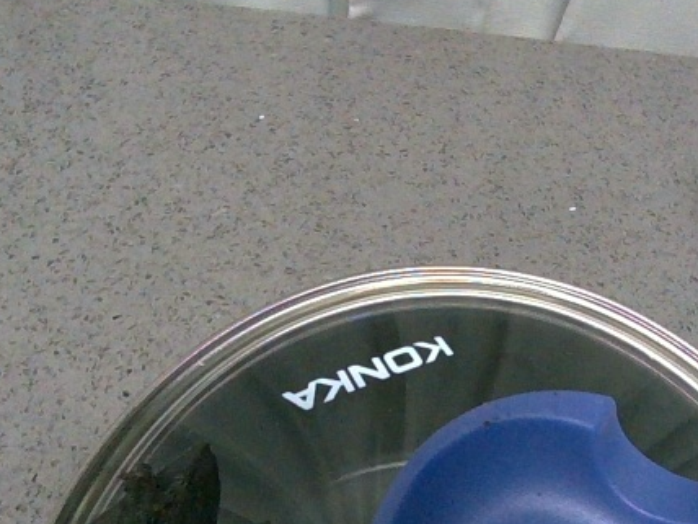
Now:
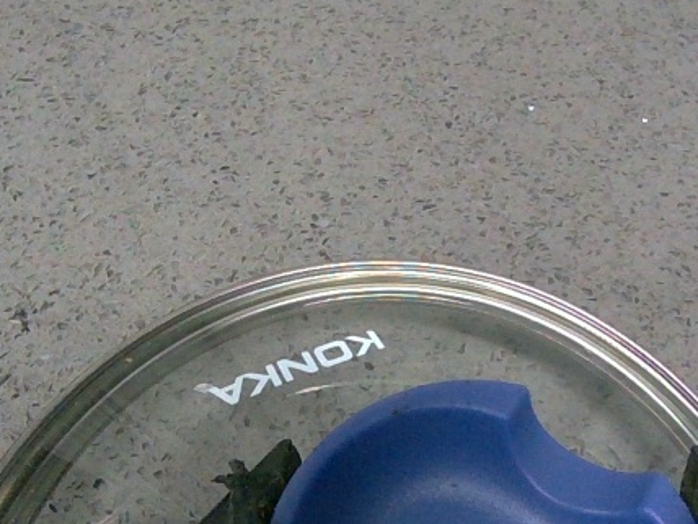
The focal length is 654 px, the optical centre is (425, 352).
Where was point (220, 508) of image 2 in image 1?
on the gripper
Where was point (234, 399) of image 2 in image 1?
moved
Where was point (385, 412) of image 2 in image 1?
moved
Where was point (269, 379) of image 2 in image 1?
moved
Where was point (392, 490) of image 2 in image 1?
moved
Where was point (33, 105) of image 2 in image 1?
out of view
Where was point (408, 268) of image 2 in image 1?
moved
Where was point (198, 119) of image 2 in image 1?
out of view
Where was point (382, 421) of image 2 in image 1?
moved
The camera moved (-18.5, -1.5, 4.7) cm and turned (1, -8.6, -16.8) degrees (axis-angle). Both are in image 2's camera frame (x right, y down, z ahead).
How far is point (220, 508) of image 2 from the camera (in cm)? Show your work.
In image 1: it moves with the camera, so can't triangulate
Estimated depth ≈ 8.1 cm
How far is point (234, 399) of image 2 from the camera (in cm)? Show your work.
In image 1: it moved, so can't triangulate
Estimated depth ≈ 15.4 cm
